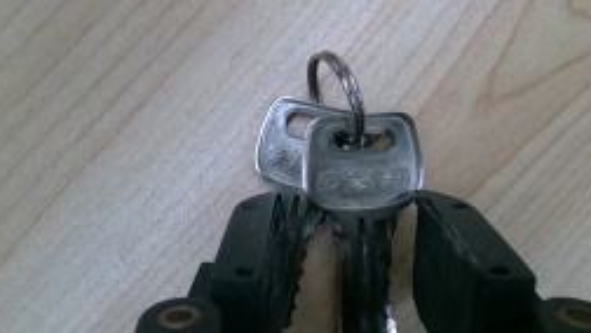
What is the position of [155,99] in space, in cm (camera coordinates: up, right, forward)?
(1.5, -3.2, 11.7)

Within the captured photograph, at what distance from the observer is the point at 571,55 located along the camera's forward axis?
117mm

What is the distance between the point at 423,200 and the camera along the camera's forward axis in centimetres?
8.9

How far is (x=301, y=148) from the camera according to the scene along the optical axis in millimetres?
97

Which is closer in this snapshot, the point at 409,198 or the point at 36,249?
the point at 409,198

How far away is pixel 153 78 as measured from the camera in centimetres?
11.8

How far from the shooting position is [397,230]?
0.322 ft

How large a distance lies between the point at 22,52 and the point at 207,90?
0.044 metres

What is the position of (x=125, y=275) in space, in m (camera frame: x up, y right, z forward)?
(-0.025, -0.038, 0.113)

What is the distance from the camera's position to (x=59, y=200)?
0.115 metres

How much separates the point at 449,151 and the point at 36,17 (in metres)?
0.099

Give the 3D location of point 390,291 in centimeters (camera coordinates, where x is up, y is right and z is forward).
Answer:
(-2.5, 1.9, 9.8)

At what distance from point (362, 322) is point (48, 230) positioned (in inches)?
2.87

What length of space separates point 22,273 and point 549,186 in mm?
121

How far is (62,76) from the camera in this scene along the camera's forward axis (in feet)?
0.389

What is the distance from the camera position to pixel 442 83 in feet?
0.384

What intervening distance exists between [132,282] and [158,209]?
1.7 cm

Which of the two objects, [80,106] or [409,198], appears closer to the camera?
[409,198]

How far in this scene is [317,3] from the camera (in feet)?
0.392

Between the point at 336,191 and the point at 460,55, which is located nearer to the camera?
the point at 336,191
